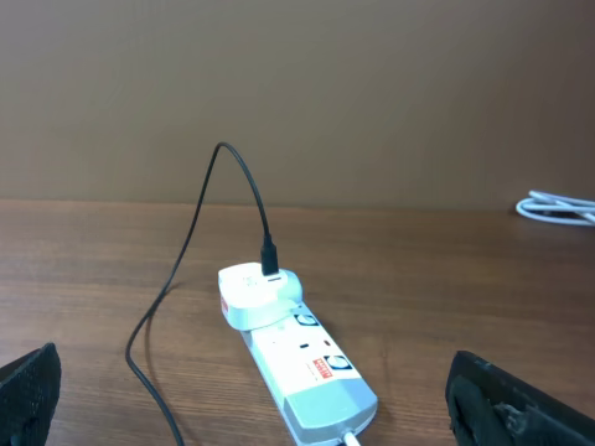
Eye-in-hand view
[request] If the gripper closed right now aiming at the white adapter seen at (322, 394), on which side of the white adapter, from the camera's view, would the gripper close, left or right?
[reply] left
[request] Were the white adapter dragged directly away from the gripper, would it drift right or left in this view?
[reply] right
